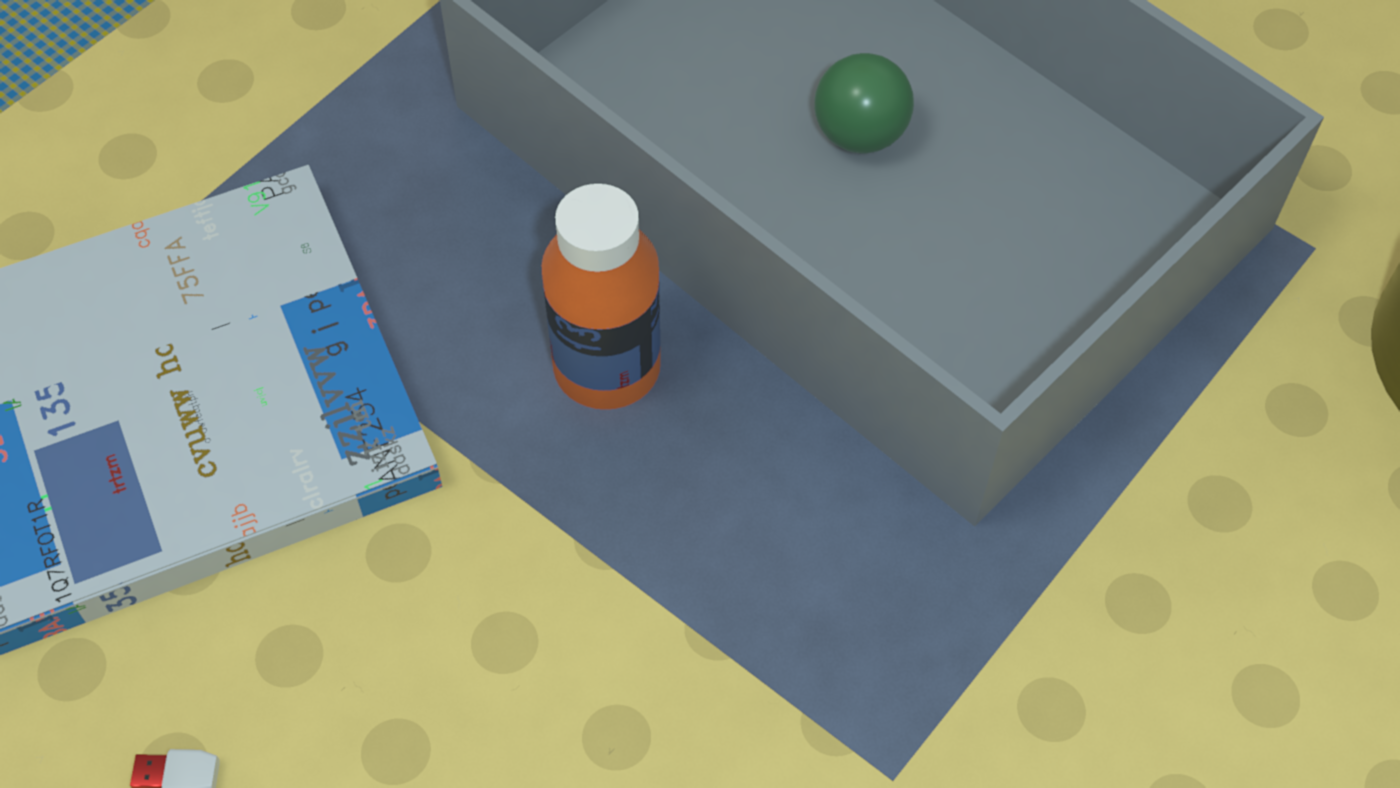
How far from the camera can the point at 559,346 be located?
2.393 ft

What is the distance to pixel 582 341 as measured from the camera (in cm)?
71.4

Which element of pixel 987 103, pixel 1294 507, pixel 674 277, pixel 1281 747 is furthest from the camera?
pixel 987 103

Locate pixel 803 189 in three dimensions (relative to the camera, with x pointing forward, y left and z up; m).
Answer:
(0.810, -0.045, 0.088)

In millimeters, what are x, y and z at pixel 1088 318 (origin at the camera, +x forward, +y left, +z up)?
(777, -161, 31)

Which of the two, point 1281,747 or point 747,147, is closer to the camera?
point 1281,747

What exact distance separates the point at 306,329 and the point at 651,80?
19.8cm

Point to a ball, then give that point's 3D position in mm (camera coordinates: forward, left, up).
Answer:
(864,103), at (786, -69, 122)

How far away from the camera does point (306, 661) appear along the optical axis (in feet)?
2.30

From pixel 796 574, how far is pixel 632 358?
10.5 centimetres

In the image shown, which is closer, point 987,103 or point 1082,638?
point 1082,638

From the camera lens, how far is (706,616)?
71.0 cm

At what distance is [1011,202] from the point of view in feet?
2.65

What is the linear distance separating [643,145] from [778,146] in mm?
108

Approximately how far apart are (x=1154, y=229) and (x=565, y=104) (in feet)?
0.84

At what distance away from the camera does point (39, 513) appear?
2.331 feet

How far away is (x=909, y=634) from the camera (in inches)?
27.83

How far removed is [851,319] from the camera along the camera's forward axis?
69.4 cm
